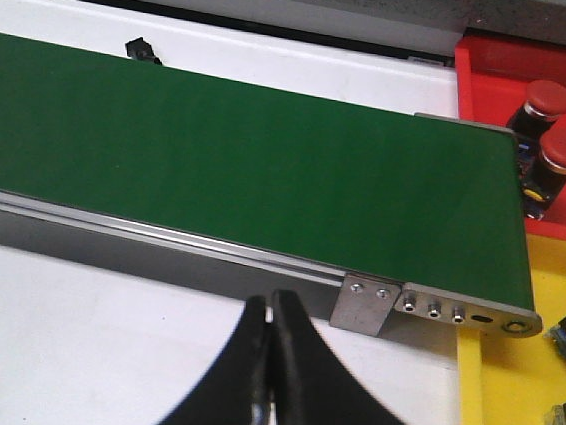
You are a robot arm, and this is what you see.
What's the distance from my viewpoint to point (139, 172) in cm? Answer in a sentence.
Point (139, 172) is at a depth of 32.5cm.
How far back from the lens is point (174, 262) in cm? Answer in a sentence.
Measured from the camera, point (174, 262) is 32.8cm away.
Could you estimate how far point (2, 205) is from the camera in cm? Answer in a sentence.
The depth of point (2, 205) is 31.5cm.
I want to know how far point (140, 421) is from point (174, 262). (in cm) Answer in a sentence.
Measured point to point, point (140, 421) and point (174, 262) are 9.8cm apart.
